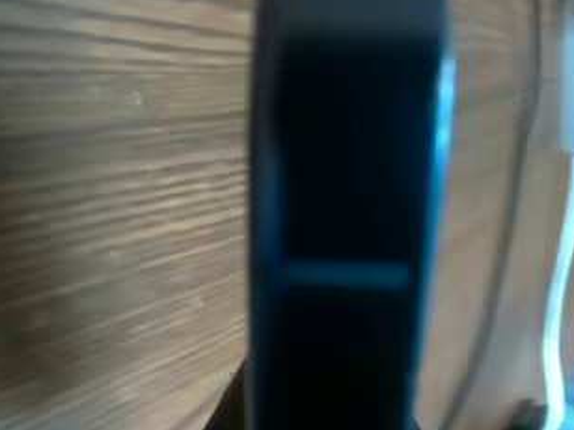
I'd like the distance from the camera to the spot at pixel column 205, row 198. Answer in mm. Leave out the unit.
190
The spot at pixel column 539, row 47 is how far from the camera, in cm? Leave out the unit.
41.1
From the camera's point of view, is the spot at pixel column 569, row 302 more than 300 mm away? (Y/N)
Y.
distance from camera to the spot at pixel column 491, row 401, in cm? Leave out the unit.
47.8
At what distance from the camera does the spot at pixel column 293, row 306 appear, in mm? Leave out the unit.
49
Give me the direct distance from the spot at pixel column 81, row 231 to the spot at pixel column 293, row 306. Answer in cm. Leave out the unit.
12.0
